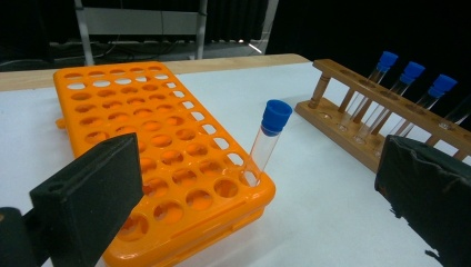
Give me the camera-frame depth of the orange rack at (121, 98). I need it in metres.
0.244 m
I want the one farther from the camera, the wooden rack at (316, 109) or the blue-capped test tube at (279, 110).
The wooden rack
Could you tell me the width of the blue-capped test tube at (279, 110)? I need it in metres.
0.013 m
